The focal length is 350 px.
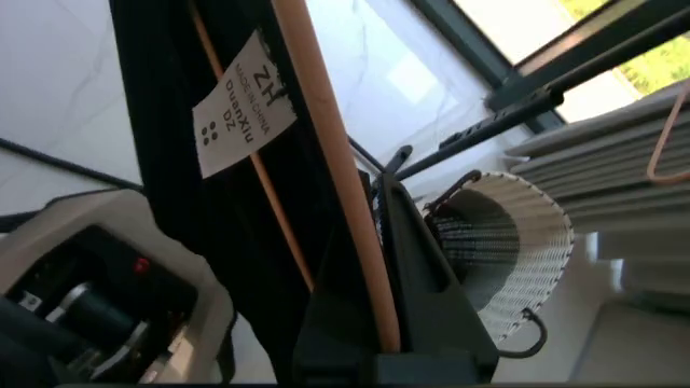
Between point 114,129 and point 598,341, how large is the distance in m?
2.30

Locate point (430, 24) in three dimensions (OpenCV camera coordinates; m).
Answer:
(0.408, -0.794, 1.604)

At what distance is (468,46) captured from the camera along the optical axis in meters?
1.57

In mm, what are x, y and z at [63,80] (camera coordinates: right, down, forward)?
(-1001, -409, 1218)

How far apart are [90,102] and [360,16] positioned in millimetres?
1140

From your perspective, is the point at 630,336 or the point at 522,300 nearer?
the point at 522,300

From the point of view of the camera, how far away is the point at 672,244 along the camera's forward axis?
4.587 feet

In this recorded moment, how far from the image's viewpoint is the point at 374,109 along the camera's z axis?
1.51 meters

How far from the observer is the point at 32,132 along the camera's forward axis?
1.18 metres

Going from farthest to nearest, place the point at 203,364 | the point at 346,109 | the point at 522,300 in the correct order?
the point at 346,109, the point at 522,300, the point at 203,364

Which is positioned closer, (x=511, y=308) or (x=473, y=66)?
(x=511, y=308)

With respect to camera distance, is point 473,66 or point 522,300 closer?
point 522,300

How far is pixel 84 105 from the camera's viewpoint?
1.24 meters

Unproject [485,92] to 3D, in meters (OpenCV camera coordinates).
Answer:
(0.669, -0.482, 1.619)

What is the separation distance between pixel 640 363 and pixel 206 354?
5.896ft

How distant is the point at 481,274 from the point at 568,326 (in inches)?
29.62

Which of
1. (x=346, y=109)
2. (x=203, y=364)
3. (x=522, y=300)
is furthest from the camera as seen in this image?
(x=346, y=109)

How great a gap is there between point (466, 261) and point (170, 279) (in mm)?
1091

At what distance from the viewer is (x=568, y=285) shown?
1658mm

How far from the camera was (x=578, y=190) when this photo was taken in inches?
57.68

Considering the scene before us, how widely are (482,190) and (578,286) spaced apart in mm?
1035

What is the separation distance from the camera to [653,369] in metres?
1.43

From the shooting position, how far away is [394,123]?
1517 mm
